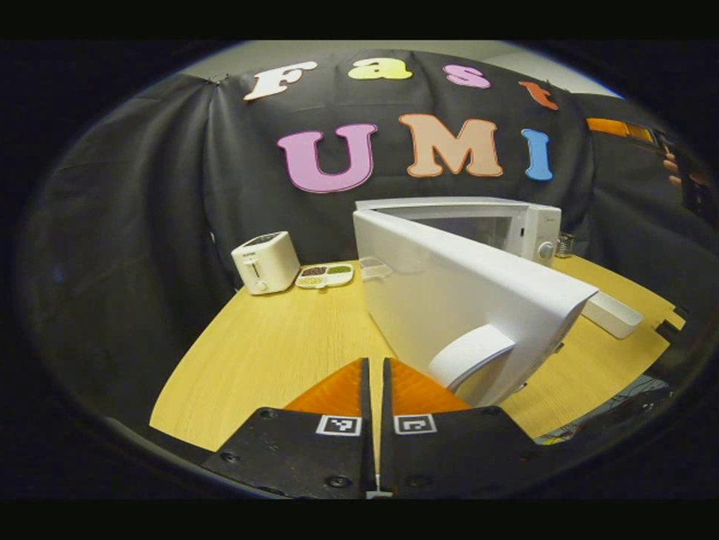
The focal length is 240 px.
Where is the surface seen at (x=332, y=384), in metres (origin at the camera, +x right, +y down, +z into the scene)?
(-0.014, 0.065, 0.107)

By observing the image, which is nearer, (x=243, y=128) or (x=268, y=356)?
(x=268, y=356)

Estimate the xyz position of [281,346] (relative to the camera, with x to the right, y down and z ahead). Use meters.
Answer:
(-0.140, 0.151, 0.385)

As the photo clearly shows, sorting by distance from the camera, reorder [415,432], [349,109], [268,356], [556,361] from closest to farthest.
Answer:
1. [415,432]
2. [556,361]
3. [268,356]
4. [349,109]

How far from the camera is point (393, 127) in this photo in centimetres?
60.8

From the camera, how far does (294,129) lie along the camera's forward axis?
0.62 meters

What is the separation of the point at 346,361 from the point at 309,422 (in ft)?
0.92

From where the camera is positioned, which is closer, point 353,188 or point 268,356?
point 268,356

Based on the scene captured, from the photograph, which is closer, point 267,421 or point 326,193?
point 267,421

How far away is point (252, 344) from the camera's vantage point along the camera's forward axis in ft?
1.30

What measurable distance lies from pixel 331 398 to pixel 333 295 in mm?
465

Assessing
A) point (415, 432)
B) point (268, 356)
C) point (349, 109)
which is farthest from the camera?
point (349, 109)

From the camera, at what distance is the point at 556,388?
194mm

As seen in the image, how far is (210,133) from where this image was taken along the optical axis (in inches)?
23.15

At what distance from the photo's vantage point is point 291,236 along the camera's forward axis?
2.557 feet

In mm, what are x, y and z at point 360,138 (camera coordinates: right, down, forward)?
(-4, -456, 629)

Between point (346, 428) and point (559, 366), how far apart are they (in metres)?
0.35

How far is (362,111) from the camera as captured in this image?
58.5cm

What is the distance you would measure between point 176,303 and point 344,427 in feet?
2.61

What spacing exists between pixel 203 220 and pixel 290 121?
0.47 meters

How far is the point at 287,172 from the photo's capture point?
26.88 inches

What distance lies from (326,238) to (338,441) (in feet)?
2.49

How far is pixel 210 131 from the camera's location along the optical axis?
1.916ft
